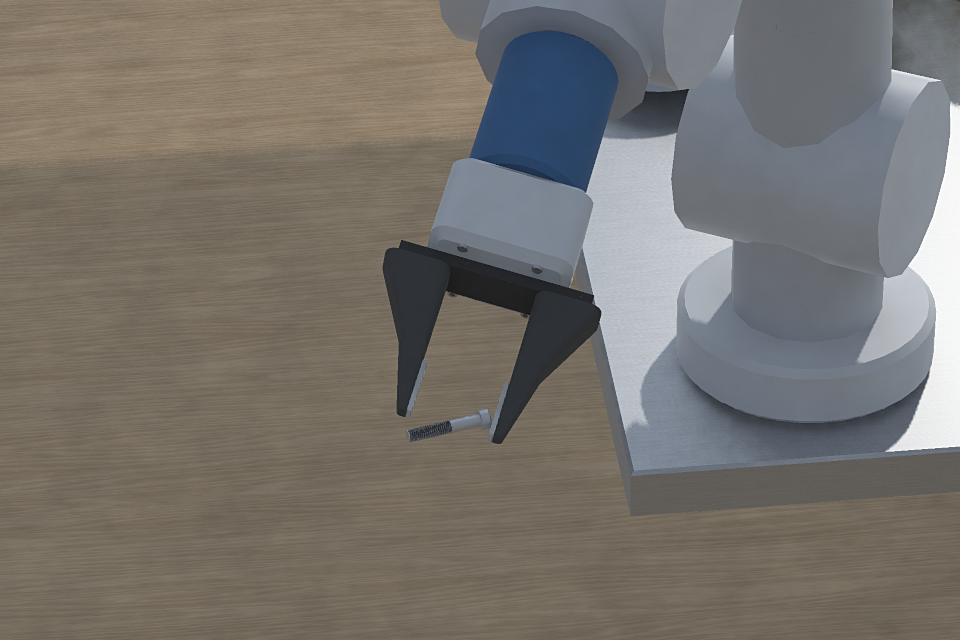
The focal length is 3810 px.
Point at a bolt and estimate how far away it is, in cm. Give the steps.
Pixel: (451, 426)
Edges: (406, 434), (490, 417)
Apparent size = √((490 − 406)² + (434 − 417)²) = 86 px
Actual size ≈ 3.7 cm
Distance = focal length × actual size ÷ apparent size = 3810 × 3.7 ÷ 86 = 163.9 cm
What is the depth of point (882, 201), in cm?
195.0
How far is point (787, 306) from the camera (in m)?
2.024
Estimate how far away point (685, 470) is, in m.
2.001
